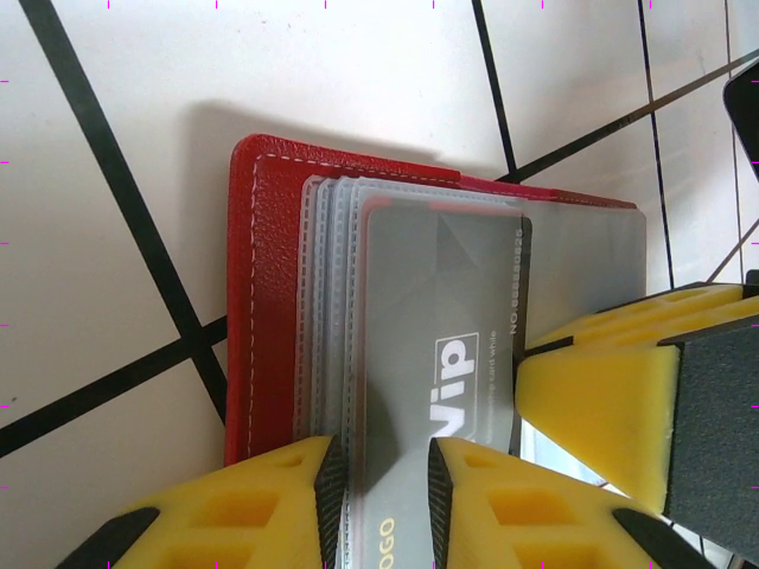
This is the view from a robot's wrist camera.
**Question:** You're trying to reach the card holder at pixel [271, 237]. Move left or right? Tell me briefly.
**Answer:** Left for the card holder at pixel [271, 237].

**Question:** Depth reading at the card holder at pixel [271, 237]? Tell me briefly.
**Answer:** Maybe 0.081 metres.

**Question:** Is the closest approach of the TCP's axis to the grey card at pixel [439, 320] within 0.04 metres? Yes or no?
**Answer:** yes

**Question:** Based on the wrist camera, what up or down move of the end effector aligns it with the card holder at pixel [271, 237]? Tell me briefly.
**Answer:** Moving 0.044 metres up aligns it.

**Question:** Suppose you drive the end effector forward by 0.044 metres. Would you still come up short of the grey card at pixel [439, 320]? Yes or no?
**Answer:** no

